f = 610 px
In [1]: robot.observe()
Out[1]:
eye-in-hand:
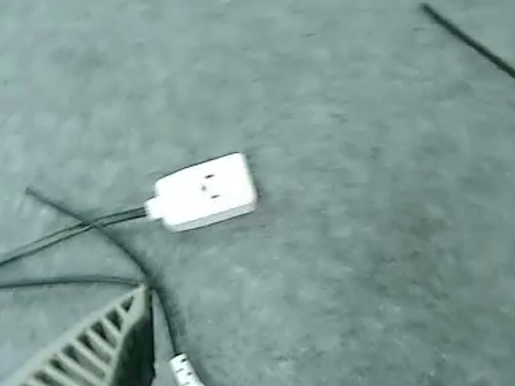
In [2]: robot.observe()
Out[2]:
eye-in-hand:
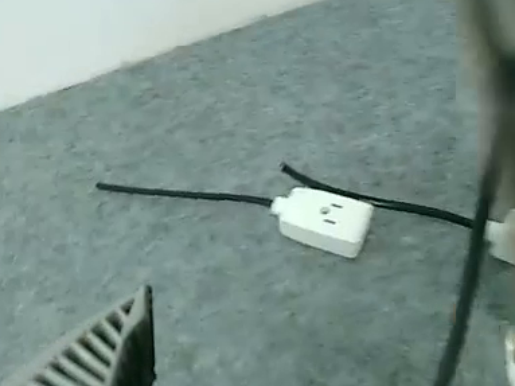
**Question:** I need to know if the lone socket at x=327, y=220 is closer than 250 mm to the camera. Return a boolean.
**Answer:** False

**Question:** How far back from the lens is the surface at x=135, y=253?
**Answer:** 375 mm

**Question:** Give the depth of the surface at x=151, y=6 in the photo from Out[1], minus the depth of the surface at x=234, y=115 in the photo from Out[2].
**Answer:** -68 mm

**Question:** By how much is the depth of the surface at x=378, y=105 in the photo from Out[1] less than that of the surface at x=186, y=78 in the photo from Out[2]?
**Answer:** 115 mm

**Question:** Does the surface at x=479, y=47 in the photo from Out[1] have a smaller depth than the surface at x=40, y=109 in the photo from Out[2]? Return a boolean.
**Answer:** True

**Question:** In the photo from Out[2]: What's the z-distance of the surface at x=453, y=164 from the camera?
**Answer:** 405 mm

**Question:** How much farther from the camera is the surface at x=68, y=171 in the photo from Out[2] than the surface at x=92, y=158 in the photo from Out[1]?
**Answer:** 77 mm

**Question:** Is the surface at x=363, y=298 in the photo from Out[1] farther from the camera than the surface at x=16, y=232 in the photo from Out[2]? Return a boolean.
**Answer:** False

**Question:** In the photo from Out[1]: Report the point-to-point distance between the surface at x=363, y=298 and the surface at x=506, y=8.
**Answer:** 207 mm

